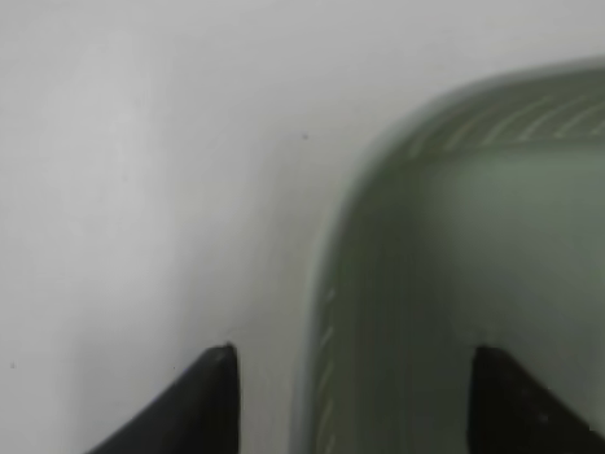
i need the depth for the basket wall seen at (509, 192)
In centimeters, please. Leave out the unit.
15.8
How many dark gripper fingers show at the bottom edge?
Two fingers
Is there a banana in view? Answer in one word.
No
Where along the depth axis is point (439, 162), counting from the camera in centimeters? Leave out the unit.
16.0
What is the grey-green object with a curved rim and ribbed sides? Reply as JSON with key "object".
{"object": "basket or bin"}
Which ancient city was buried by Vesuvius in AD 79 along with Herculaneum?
Pompeii
